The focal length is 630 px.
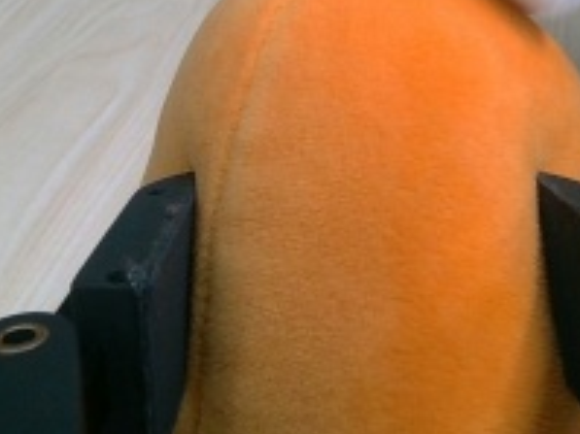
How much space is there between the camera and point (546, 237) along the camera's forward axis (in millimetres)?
91

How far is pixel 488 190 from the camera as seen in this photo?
0.089 metres

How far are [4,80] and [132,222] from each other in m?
0.186

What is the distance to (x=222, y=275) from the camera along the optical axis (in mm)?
86

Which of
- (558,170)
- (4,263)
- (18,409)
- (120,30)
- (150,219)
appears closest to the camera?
(18,409)

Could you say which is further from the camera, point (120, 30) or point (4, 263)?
point (120, 30)

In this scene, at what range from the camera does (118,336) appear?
0.229ft

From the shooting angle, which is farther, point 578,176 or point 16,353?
point 578,176

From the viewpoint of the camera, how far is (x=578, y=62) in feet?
0.862

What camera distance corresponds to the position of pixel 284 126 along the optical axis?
0.293 ft

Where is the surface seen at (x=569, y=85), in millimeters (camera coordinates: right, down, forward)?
(54, -26, 120)

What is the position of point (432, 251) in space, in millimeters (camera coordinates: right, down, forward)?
(19, 5, 86)

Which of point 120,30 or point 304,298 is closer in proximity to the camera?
point 304,298

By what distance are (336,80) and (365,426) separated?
0.155 ft

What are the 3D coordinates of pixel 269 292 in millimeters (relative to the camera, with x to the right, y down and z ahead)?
(-3, 10, 84)

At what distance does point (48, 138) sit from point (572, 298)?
0.191 metres

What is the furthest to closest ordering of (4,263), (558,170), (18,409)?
(4,263)
(558,170)
(18,409)

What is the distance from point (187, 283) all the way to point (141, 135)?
15.2cm

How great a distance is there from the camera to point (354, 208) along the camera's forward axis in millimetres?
87

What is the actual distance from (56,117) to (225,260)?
16.7 cm

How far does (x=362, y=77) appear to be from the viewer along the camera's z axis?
0.298ft

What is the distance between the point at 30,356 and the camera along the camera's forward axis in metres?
0.063

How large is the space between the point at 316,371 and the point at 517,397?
1.05 inches
